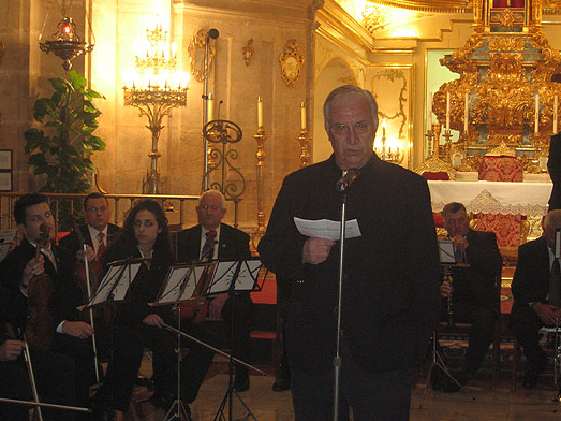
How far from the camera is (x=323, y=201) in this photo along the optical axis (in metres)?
3.13

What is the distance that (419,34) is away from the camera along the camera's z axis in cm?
1723

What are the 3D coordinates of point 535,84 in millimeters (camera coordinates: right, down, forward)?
(4027, -1989, 14228)

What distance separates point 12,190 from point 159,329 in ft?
14.5

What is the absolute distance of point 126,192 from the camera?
11216mm

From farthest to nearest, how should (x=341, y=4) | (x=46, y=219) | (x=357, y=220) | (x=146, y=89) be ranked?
(x=341, y=4) > (x=146, y=89) > (x=46, y=219) > (x=357, y=220)

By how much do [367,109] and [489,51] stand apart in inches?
466

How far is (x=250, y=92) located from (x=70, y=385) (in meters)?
7.49

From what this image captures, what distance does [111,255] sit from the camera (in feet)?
19.7

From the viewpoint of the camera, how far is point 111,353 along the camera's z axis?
4.76 metres

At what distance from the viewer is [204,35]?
11.5 meters

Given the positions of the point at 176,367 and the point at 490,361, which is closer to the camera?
the point at 176,367

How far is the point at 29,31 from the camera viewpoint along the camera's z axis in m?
9.89

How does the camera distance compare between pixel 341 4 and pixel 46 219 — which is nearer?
pixel 46 219

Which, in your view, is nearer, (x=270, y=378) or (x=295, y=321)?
(x=295, y=321)

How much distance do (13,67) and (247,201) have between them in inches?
134

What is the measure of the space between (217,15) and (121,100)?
5.65ft

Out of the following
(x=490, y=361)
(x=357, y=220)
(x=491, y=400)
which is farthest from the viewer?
(x=490, y=361)

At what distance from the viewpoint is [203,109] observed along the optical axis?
11.5 metres

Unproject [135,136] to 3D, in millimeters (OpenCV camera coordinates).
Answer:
(-1772, -900, 11165)

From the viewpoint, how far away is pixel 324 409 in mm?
3066

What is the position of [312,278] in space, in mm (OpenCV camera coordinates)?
(109, 230, 3065)

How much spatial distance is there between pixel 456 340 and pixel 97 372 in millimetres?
3771
